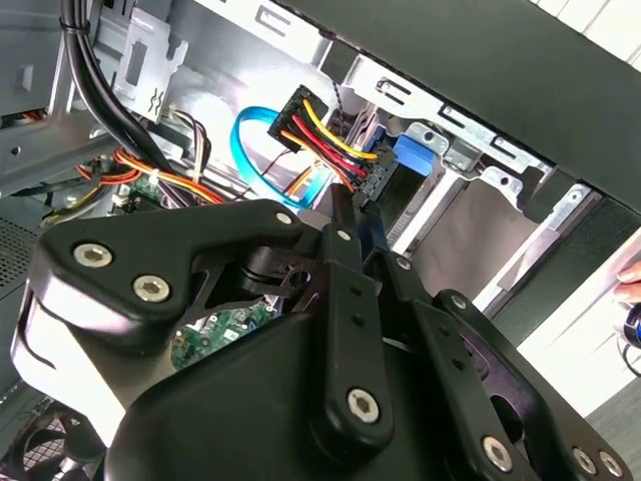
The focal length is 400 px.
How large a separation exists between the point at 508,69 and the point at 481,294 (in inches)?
3.62

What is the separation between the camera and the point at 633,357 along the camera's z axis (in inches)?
14.99

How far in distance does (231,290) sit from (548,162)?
12.0cm

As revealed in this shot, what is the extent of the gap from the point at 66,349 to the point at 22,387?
39.1 cm

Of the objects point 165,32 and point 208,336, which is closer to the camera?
point 165,32

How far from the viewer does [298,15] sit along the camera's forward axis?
13.1 cm

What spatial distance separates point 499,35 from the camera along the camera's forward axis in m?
0.123

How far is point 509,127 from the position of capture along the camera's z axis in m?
0.134

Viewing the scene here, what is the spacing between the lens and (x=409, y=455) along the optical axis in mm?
68

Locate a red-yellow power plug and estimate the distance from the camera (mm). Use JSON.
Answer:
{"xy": [370, 177], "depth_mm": 165}

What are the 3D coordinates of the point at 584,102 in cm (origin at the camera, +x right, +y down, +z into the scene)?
(8.7, -4.4, 12.9)

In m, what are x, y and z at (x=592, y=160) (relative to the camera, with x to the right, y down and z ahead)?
(0.095, -0.027, 0.136)

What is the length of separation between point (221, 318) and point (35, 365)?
32.0cm

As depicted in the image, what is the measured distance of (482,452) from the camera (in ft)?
0.212

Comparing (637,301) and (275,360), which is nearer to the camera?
(275,360)

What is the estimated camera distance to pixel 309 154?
32.4cm

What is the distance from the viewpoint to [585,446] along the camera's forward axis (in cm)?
8.1

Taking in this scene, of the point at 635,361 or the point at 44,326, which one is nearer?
the point at 44,326
